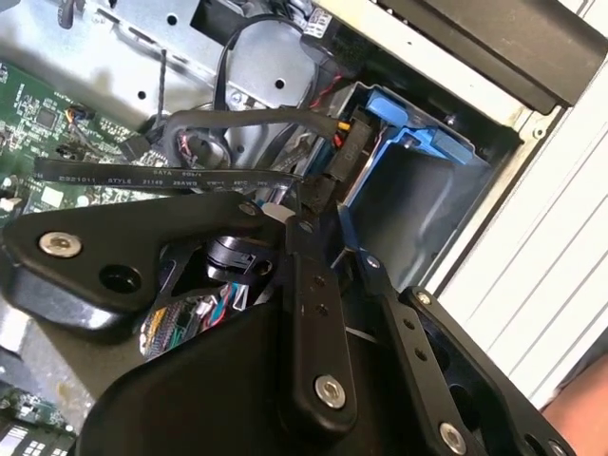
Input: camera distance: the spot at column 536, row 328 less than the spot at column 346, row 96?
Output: No.
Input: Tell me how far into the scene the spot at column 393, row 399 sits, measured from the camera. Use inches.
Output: 2.9
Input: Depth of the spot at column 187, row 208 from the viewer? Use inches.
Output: 3.9
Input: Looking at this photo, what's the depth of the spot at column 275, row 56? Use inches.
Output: 7.6
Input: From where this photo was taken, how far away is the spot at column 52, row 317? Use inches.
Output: 2.5
